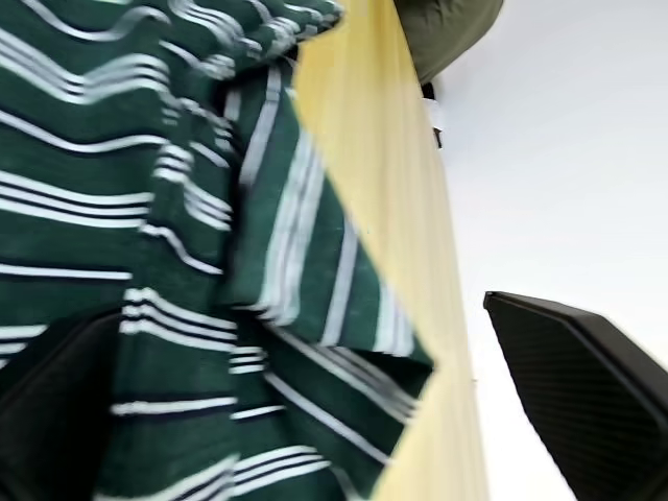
**Find out if the surface at column 377, row 203 is farther than 10 centimetres from the camera**
yep

**How far is the surface at column 180, row 215 located from the surface at column 88, row 58 in centimeters? Tell me briefly.**
About 5.7 centimetres apart.

**Determine the distance from the surface at column 186, row 33 to the surface at column 387, row 240. (in centimeters) Tell me briefly.**
Straight line: 26.2 centimetres.

